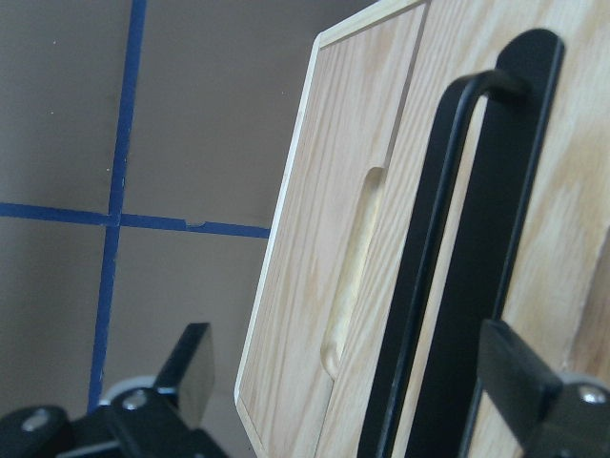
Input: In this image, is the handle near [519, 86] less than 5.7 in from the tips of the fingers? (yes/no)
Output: Yes.
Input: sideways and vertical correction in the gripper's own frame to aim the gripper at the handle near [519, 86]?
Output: Right: 2.4 in; up: 3.4 in.
